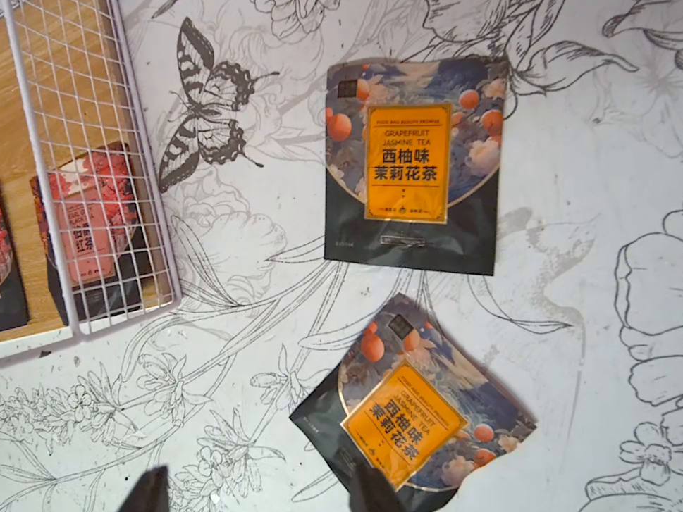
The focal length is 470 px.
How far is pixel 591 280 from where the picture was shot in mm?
220

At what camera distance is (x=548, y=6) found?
0.210 metres

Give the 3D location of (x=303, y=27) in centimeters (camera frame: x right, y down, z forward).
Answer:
(-2.0, -10.8, 23.3)

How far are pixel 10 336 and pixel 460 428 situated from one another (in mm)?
278

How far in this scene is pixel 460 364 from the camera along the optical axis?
0.767 ft

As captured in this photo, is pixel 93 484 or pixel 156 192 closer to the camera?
pixel 156 192

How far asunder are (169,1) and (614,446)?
0.966 feet

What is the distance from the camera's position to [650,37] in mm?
204

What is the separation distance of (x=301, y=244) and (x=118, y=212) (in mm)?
104

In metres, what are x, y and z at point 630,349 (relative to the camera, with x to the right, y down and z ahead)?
(0.114, 0.035, 0.220)

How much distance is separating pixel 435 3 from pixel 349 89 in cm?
5.1

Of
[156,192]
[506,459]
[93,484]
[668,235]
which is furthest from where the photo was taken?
[93,484]

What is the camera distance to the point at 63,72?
0.839 ft

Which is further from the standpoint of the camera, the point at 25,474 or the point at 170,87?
the point at 25,474

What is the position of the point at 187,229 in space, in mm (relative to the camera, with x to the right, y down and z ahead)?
(-89, -15, 261)

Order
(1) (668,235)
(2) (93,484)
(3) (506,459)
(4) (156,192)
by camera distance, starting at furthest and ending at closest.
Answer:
(2) (93,484), (4) (156,192), (3) (506,459), (1) (668,235)

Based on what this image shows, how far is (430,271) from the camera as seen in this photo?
0.235 metres

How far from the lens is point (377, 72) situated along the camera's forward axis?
0.225 metres

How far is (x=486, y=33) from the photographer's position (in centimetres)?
21.6

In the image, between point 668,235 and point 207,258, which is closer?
point 668,235

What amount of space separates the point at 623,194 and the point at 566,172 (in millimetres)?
22

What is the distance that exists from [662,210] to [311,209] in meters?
0.144

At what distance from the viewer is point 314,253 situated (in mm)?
247
